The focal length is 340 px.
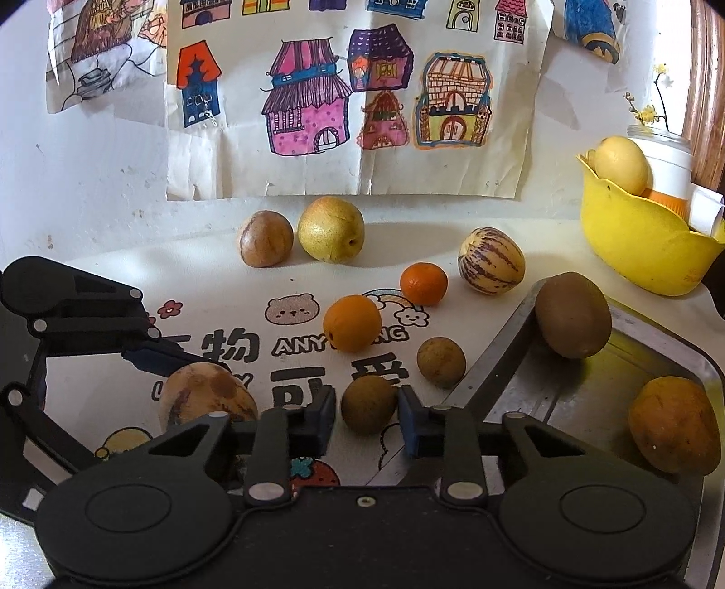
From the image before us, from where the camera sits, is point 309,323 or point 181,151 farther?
point 181,151

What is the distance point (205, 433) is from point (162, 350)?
9.1cm

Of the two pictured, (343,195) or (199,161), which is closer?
(199,161)

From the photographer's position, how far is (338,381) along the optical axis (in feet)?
0.622

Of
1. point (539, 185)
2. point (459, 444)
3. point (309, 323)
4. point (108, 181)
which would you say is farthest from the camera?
point (539, 185)

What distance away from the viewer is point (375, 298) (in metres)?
0.249

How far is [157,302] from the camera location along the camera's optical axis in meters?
0.237

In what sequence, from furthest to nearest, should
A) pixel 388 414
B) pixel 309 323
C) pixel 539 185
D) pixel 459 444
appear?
1. pixel 539 185
2. pixel 309 323
3. pixel 388 414
4. pixel 459 444

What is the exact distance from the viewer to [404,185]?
1.041 feet

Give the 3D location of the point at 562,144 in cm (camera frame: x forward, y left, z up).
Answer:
(31.5, -23.2, 19.9)

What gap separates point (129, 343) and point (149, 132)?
23.1cm

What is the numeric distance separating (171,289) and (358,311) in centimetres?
16.8

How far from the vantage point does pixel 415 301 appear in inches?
9.25

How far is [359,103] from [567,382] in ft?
0.901

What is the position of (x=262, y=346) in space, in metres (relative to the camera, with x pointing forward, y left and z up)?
(0.209, 0.066, -0.021)

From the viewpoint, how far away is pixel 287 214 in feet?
1.035

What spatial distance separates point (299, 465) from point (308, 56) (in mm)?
302

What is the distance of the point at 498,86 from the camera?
263mm

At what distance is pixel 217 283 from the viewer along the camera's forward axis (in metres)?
0.257

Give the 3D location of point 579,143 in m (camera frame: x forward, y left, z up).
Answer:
(0.314, -0.259, 0.206)

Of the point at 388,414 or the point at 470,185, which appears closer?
the point at 388,414

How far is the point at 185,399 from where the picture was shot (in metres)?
0.124

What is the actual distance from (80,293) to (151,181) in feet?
0.660
